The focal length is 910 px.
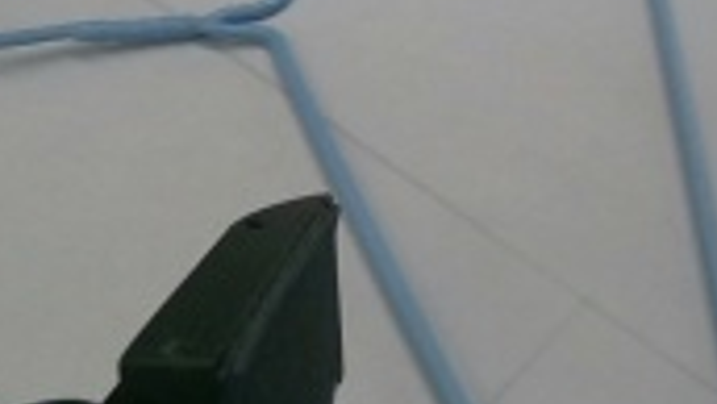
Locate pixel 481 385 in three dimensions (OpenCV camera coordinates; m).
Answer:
(0.024, 0.036, 0.175)

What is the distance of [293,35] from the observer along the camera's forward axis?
0.24m

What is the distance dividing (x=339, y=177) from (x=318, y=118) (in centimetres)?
2.0

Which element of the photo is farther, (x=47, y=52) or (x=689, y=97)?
(x=47, y=52)

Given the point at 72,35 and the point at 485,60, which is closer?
the point at 485,60

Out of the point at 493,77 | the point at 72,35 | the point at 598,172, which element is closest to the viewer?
the point at 598,172

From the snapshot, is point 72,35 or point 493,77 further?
point 72,35

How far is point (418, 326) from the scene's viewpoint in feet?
0.60

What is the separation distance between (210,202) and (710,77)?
0.12 metres

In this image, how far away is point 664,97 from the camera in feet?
0.67

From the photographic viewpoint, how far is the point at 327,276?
0.10m

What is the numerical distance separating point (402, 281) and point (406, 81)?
0.06m

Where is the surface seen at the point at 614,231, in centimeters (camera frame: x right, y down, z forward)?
(5.5, 0.6, 18.7)

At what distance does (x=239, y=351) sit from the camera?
7.5 centimetres

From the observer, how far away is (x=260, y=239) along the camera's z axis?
0.314 ft

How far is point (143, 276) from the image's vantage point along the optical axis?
210 mm

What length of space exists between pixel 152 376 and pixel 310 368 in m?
0.02

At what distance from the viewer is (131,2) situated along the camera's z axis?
267 millimetres

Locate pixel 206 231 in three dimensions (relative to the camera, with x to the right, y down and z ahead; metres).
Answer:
(-0.033, 0.007, 0.213)

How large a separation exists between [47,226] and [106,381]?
0.153 feet

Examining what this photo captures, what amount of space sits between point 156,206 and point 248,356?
0.15 m

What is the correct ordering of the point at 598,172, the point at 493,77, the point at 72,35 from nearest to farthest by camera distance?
the point at 598,172 → the point at 493,77 → the point at 72,35

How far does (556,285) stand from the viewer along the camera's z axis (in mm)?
183
